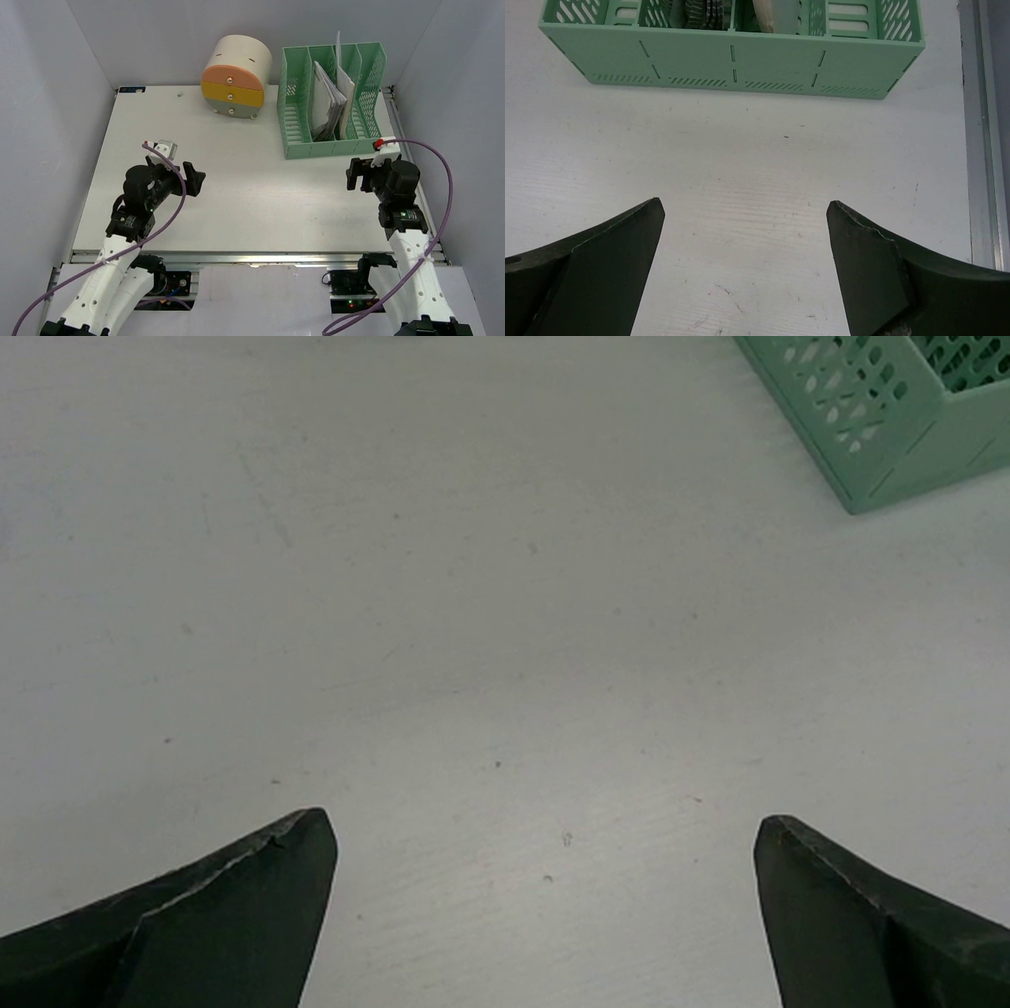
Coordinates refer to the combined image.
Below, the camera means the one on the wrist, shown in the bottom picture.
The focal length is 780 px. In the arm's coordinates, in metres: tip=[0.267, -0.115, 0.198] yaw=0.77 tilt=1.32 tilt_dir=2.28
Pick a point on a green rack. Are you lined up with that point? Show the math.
Green rack: at (938, 388)
Spot straight below the gripper: (453, 966)
Offset right in the picture ≈ 0.207 m
Offset up in the picture ≈ 0.264 m
Picture right, in the arm's axes = (cos(yaw), sin(yaw)) = (cos(0.77), sin(0.77)) = (0.718, 0.696)
Picture up, in the arm's axes = (-sin(yaw), cos(yaw)) = (-0.696, 0.718)
Move = offset right × picture right + offset up × picture up = 0.207 × (0.718, 0.696) + 0.264 × (-0.696, 0.718) = (-0.035, 0.334) m
Goal = tip + move = (0.267, -0.115) + (-0.035, 0.334) = (0.232, 0.219) m
Distance to move = √((-0.035)² + 0.334²) = 0.336 m
Lined up (within 0.02 m)? 0.336 ≥ 0.02, so no
